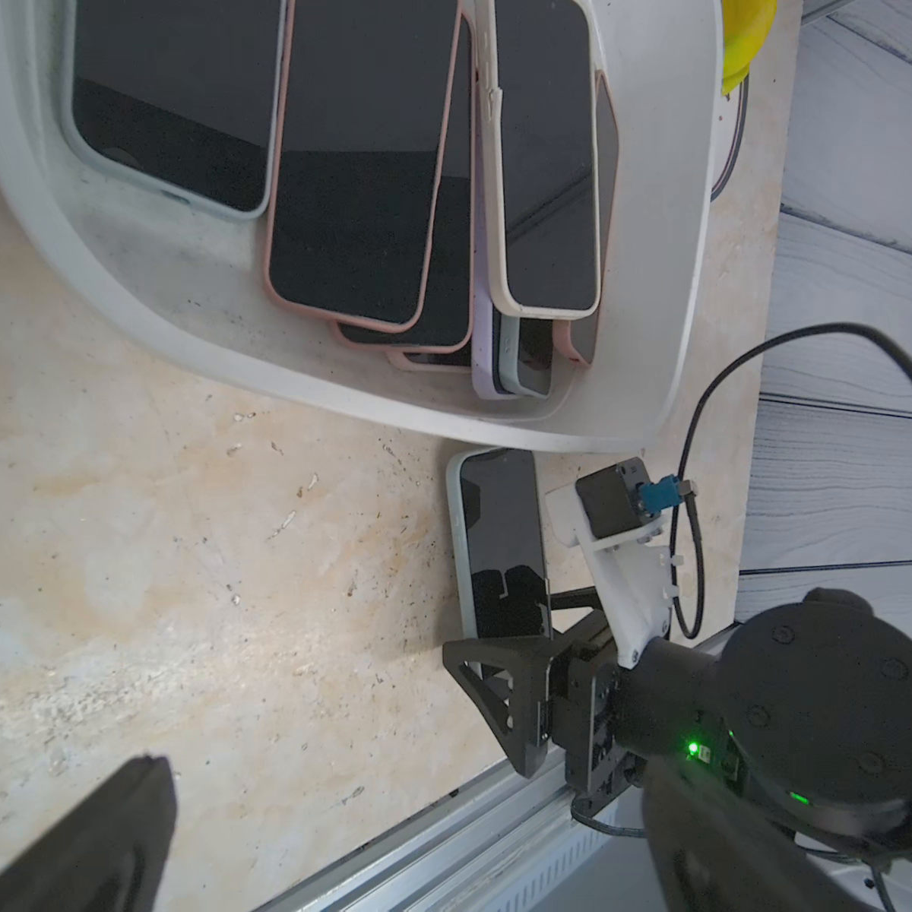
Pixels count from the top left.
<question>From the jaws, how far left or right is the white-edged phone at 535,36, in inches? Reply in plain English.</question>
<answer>To line the gripper up with the white-edged phone at 535,36, it needs to move 2.8 in to the right.</answer>
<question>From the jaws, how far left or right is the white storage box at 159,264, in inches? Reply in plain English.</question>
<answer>To line the gripper up with the white storage box at 159,264, it needs to move 3.6 in to the left.</answer>
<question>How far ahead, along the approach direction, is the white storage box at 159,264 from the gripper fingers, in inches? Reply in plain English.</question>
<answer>The remaining forward travel before the fingers are even with the white storage box at 159,264 is 6.0 in.</answer>
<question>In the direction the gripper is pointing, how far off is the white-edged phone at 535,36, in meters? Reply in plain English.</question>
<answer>The along-axis distance from the fingertips to the white-edged phone at 535,36 works out to 0.252 m.</answer>
